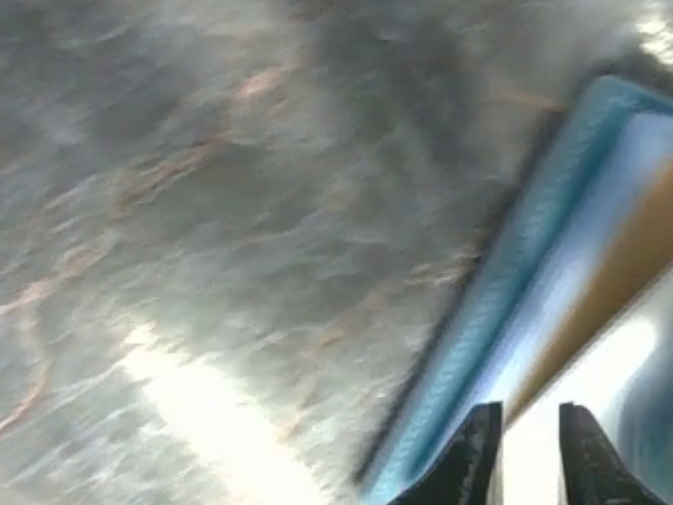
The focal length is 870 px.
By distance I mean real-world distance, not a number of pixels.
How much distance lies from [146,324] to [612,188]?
8.1 centimetres

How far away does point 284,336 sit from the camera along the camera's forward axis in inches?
6.16

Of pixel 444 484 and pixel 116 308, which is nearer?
pixel 444 484

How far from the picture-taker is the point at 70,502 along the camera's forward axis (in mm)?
160

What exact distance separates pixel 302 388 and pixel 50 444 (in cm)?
4.2

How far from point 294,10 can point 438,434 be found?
0.315 feet

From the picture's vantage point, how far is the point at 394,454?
0.184 meters

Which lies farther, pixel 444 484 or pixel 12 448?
pixel 12 448

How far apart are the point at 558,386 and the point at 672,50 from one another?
2.70 inches

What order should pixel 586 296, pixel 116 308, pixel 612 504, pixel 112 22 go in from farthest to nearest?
pixel 586 296, pixel 116 308, pixel 112 22, pixel 612 504

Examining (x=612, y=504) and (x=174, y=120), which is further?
(x=174, y=120)

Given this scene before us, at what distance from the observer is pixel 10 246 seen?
12.9cm

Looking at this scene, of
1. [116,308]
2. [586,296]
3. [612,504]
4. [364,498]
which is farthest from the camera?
[364,498]

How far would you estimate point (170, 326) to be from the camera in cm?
14.6

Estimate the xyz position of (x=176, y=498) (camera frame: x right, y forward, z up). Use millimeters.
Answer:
(-29, 170, -46)

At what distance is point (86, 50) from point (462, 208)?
0.066 m

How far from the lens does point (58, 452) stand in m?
0.153

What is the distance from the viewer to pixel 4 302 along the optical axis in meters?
0.133

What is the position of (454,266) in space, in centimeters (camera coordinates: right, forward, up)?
(2.2, 16.3, -0.3)

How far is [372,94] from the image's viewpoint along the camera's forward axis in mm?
135

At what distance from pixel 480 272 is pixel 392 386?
0.097 ft

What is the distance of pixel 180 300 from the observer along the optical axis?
14.4 centimetres

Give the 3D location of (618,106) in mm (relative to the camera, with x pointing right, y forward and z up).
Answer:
(50, 149, 26)
